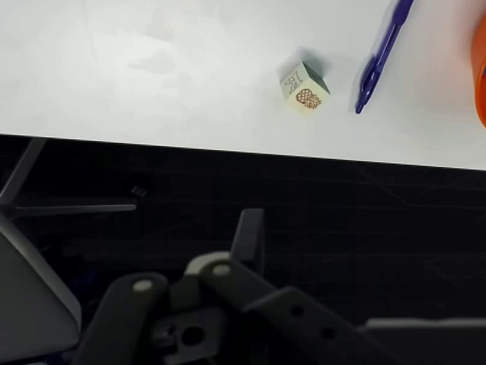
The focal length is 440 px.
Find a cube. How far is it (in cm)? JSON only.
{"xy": [305, 88], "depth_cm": 39.0}
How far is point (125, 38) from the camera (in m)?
0.358
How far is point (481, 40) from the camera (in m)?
0.395
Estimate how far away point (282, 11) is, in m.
0.371
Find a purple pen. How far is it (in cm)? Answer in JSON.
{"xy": [374, 67], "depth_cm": 41.9}
